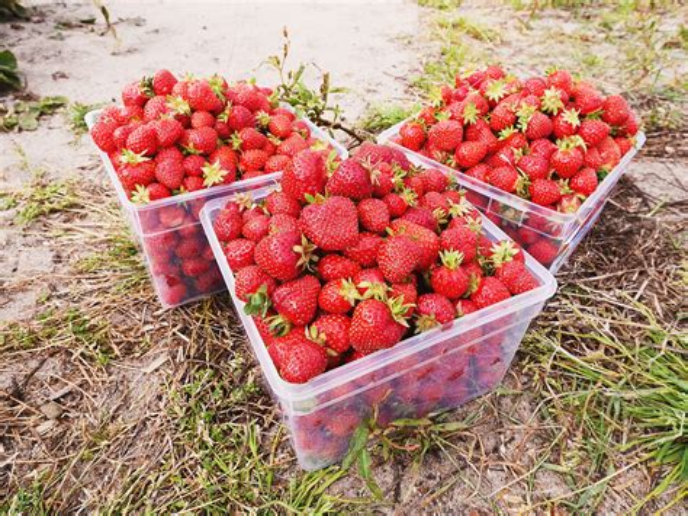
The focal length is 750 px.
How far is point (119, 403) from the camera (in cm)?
62.9
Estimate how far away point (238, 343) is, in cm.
67.6
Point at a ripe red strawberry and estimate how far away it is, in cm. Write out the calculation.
Position in the image: (376, 326)
Edges: (350, 339), (407, 307)
Size in pixels = √((407 - 350)² + (339 - 307)²) = 65 px
Real size ≈ 4.2 cm
Depth = focal length × real size / size in pixels = 750 × 4.2 / 65 = 48.5 cm
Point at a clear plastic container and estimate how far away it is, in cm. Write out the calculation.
Position in the image: (392, 368)
Edges: (270, 388), (520, 342)
Size in pixels = √((520 - 270)² + (388 - 342)²) = 254 px
Real size ≈ 18.5 cm
Depth = focal length × real size / size in pixels = 750 × 18.5 / 254 = 54.6 cm
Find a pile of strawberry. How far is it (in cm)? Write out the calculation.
Position in the image: (362, 258)
Edges: (231, 266), (516, 246)
Size in pixels = √((516 - 231)² + (266 - 246)²) = 286 px
Real size ≈ 20.0 cm
Depth = focal length × real size / size in pixels = 750 × 20.0 / 286 = 52.4 cm
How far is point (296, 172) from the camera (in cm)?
55.0
